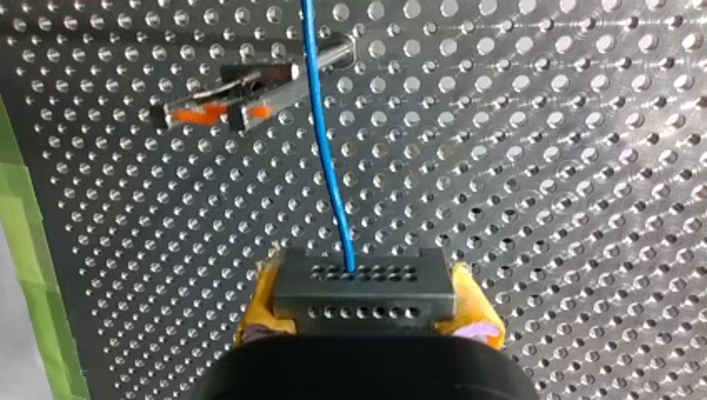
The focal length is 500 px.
What's the distance to the orange clip located at 242,109 from the camera position?
142 mm

Report the depth value at the dark connector located at 364,289.
112 mm

What's the depth of point 299,132 in this frame?
321 mm

Could you work out the distance between the dark connector located at 364,289 and point 299,132?
223 mm

Calculate the distance from point 30,100 to the orange clip located at 242,109.
298 mm

What's the z-distance of point 30,100 from the camera?
358 mm

What distance separates point 195,359 from the camera?
425 mm

Does the gap between the lens and point 682,29 exceed 400 mm? (yes/no)
no

